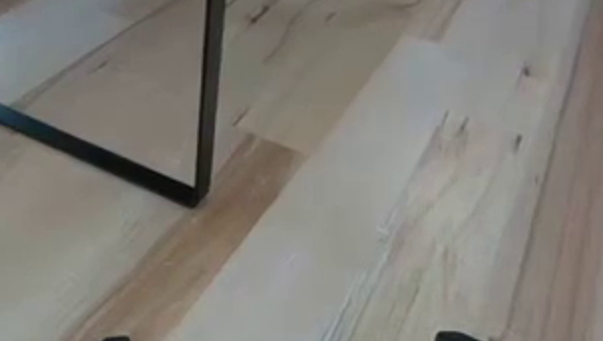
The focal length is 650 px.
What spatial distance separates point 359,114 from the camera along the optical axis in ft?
1.089

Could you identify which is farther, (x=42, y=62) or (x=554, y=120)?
(x=554, y=120)

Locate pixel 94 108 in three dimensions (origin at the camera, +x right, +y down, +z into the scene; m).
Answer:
(-0.098, -0.029, 0.300)

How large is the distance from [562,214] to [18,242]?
0.745ft

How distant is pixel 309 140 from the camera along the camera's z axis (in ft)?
1.010

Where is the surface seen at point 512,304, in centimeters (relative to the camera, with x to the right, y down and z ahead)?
(7.8, 5.0, 24.6)

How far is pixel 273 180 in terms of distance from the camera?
28.0 cm

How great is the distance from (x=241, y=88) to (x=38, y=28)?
0.392ft

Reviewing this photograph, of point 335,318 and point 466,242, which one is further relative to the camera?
point 466,242

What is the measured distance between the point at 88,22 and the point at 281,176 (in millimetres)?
162

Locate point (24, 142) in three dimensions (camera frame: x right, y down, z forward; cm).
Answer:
(-12.0, -1.3, 27.1)

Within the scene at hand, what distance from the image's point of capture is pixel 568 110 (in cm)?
36.9

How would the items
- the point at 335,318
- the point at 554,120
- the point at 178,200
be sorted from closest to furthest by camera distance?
the point at 335,318 → the point at 178,200 → the point at 554,120

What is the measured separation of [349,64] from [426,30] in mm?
76

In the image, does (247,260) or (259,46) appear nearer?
(247,260)

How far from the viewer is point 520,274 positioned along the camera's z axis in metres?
0.260

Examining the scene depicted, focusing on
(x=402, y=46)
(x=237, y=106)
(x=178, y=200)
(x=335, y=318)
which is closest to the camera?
(x=335, y=318)

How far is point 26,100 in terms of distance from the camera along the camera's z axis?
0.295 meters

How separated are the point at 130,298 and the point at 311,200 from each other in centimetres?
9.1

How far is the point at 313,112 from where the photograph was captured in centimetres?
32.7

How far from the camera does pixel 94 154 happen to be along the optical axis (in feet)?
0.893

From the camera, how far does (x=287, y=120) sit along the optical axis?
317mm

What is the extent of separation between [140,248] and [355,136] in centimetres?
12.7
